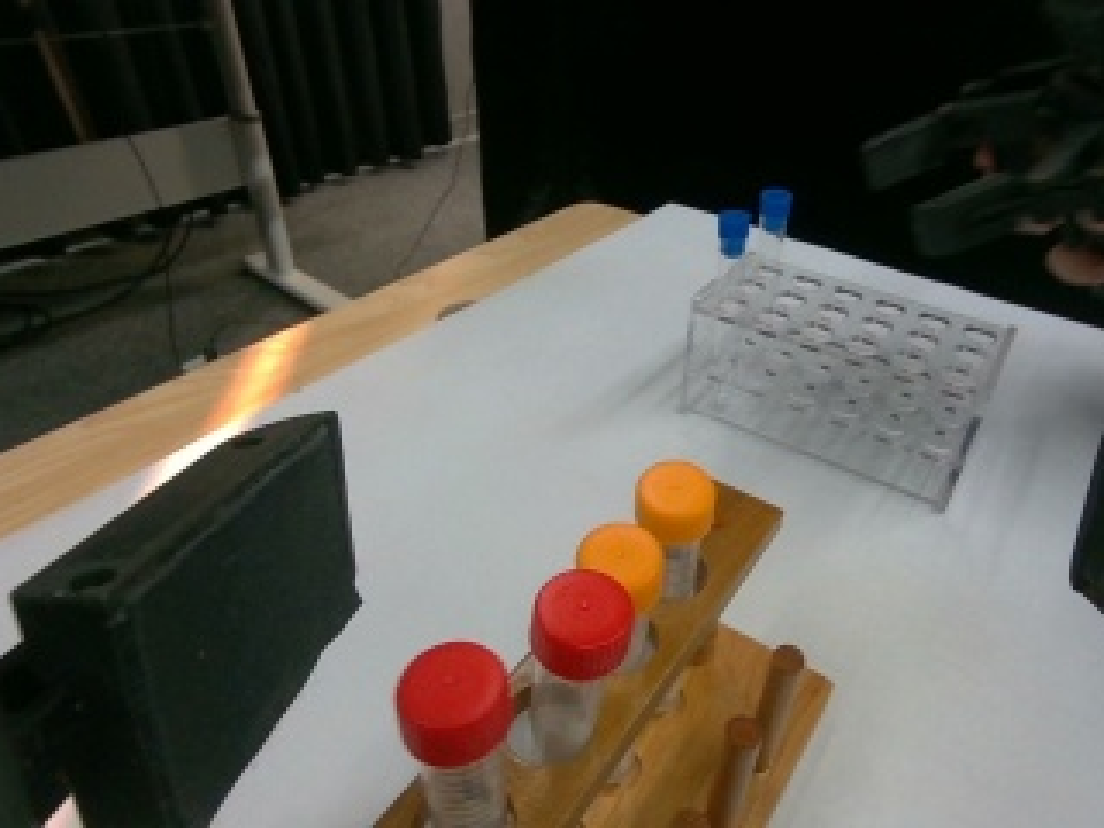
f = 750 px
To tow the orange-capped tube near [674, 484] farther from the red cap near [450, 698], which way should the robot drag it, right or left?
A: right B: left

A

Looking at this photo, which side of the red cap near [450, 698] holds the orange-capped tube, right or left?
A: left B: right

B

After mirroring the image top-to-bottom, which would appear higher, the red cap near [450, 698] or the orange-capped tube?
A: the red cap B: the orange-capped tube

A

